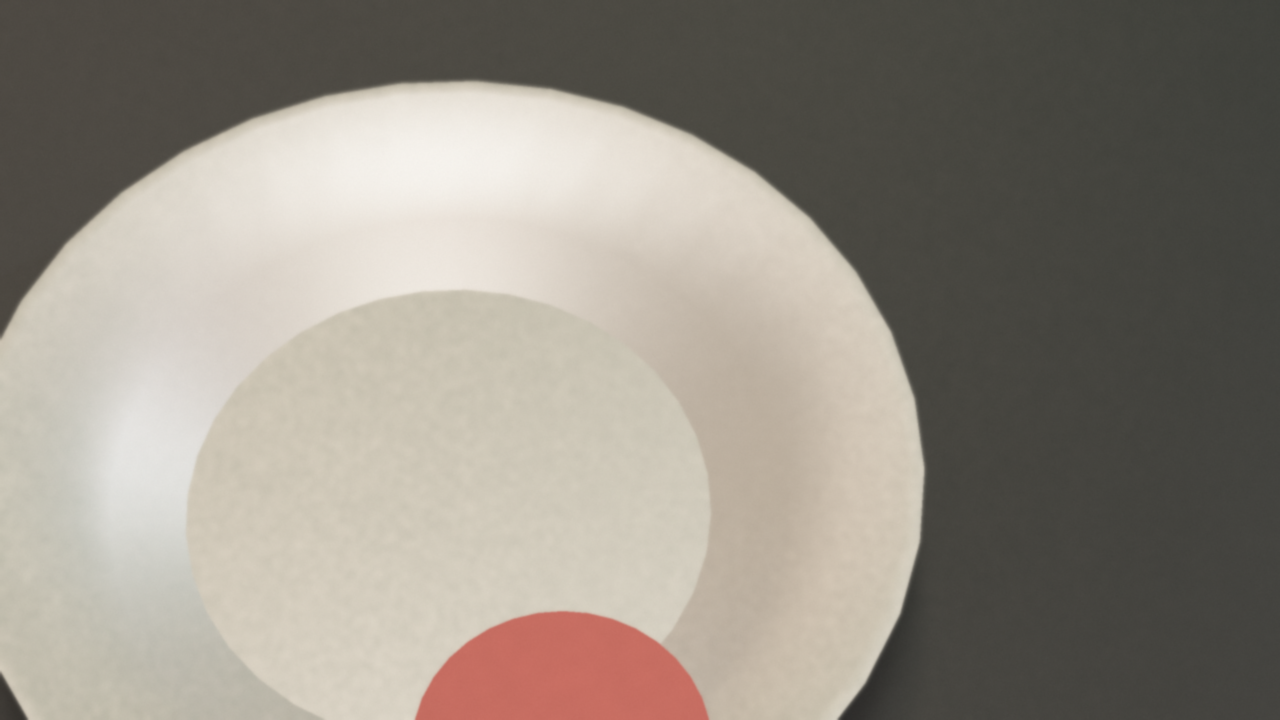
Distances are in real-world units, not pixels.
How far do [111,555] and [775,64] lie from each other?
0.173m

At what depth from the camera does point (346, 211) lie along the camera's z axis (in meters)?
0.492

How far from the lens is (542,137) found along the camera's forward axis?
0.495 m

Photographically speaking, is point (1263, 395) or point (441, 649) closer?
point (441, 649)

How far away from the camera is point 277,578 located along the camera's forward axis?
0.457 metres

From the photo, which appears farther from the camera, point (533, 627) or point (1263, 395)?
point (1263, 395)

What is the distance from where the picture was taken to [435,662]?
1.471ft

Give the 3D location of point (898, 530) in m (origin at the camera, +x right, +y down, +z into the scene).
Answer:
(0.045, 0.030, 0.445)

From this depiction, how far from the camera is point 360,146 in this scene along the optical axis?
0.493 m

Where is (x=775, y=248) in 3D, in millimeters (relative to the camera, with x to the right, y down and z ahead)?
(25, -21, 481)

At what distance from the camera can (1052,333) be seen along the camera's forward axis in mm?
495

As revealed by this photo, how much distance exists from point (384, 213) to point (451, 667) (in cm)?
24.3

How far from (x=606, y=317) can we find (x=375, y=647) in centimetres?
8.1

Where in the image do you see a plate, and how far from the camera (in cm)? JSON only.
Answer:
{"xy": [446, 419], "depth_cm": 47.6}

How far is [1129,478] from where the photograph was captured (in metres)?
0.477

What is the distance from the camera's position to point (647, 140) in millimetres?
492

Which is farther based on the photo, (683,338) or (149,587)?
(683,338)
